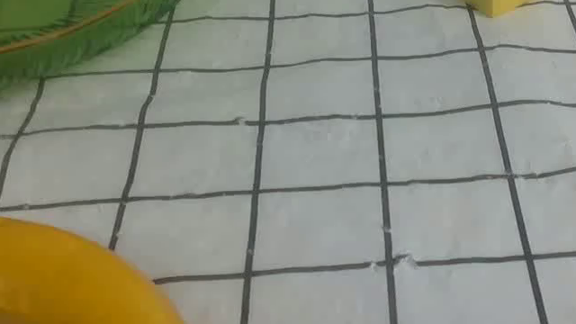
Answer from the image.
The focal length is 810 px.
From the viewpoint of this photo, the banana located at <16, 291> is 25.2 centimetres away.
From the viewpoint of this photo, the surface at <379, 229> is 29.6 centimetres away.
From the viewpoint of this photo, the surface at <295, 292> is 28.1 centimetres away.
From the viewpoint of this photo, the surface at <122, 85> is 37.8 centimetres away.
From the viewpoint of this photo, the surface at <450, 188> is 30.8 centimetres away.
From the viewpoint of this photo, the surface at <62, 89> is 38.0 centimetres away.
When the surface at <343, 245> and the surface at <291, 85> are compared by camera distance, the farther is the surface at <291, 85>.
